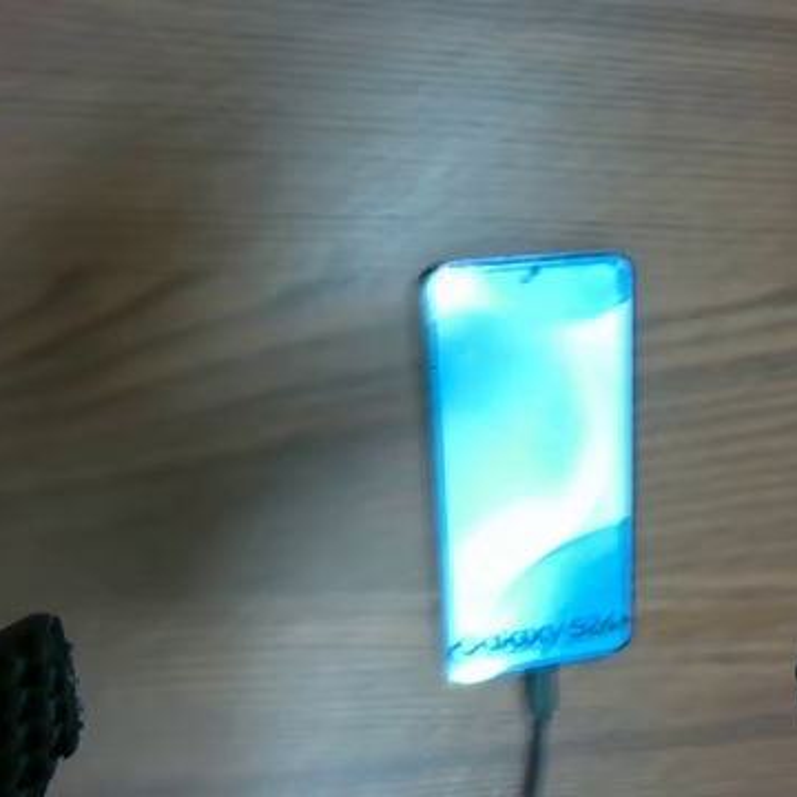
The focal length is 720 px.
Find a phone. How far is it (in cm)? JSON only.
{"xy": [530, 313], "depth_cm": 25.1}
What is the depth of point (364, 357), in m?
0.253
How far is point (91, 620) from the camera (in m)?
0.256
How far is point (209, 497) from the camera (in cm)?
25.4
